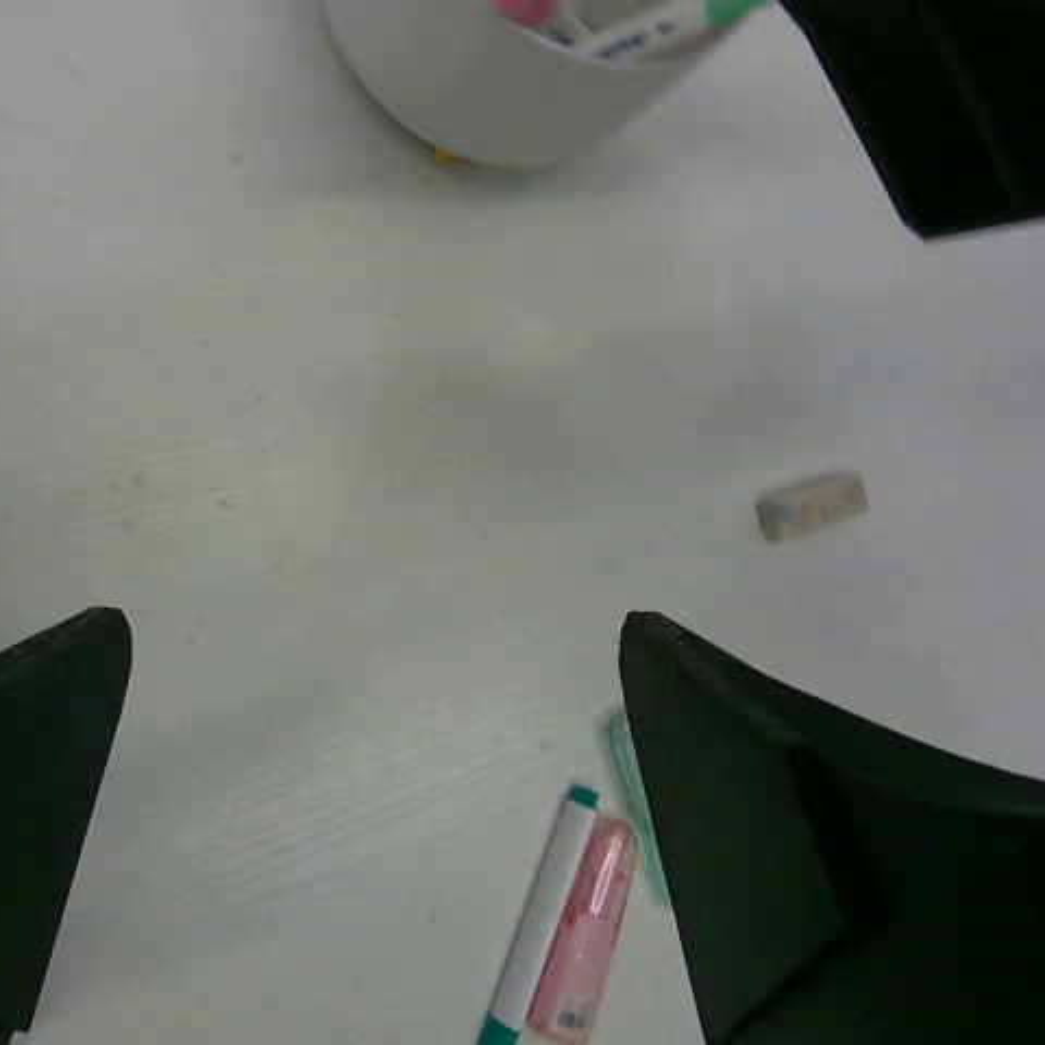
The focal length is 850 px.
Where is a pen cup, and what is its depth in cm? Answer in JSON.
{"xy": [510, 99], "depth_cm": 27.9}
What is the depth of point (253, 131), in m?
0.315
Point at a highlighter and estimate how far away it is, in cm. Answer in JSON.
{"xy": [575, 959], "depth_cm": 32.6}
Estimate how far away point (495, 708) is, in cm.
33.2
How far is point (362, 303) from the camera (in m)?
0.325
